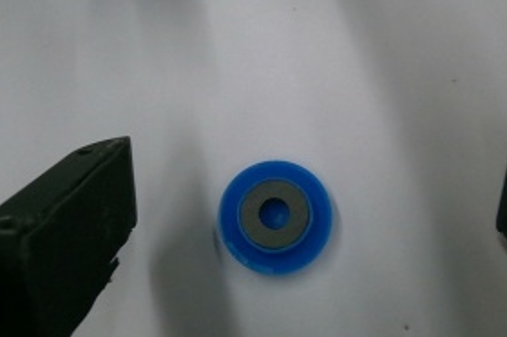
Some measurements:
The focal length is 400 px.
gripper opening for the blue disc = 2.8cm
